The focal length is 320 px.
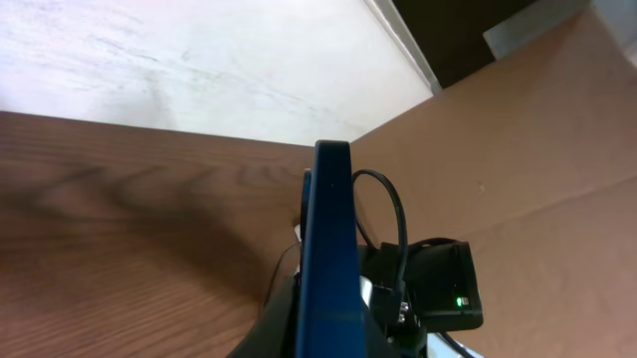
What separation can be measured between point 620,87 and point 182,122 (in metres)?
0.96

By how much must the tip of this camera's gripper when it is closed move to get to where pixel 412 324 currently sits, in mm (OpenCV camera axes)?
(75, 85, 167)

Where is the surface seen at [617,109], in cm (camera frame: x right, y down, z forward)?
(69.5, -16.3, 75.0)

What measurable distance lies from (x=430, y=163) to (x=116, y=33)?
33.55 inches

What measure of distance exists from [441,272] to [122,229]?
369 mm

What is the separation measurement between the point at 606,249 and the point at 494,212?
25.4cm

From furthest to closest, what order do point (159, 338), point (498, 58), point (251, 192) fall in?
1. point (498, 58)
2. point (251, 192)
3. point (159, 338)

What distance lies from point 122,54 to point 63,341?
0.960ft

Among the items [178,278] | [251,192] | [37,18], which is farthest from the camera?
[251,192]

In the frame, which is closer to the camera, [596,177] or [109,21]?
[109,21]

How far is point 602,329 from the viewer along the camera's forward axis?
0.79m

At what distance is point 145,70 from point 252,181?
320 millimetres

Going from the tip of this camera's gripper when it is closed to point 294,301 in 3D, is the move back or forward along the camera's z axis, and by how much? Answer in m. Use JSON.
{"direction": "back", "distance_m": 0.020}

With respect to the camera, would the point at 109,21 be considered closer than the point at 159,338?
Yes

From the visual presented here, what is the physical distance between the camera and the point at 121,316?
355mm

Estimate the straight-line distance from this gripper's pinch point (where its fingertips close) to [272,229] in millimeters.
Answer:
564

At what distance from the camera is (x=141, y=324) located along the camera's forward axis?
370 millimetres

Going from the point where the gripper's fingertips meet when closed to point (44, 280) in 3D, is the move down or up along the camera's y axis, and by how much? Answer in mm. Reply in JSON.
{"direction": "down", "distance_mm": 66}

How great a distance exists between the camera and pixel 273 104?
0.60 m

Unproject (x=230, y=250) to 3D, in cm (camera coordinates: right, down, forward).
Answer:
(-14.9, 11.6, 53.1)

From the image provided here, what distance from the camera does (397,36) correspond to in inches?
21.53

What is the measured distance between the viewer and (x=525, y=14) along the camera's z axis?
83.1 centimetres

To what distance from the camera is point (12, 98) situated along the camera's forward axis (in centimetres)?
33.6

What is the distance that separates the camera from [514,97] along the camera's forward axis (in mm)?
854

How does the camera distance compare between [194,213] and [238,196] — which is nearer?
[194,213]

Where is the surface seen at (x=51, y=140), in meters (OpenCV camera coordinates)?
(-0.313, -0.045, 0.371)

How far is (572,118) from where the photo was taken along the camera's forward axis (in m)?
0.79
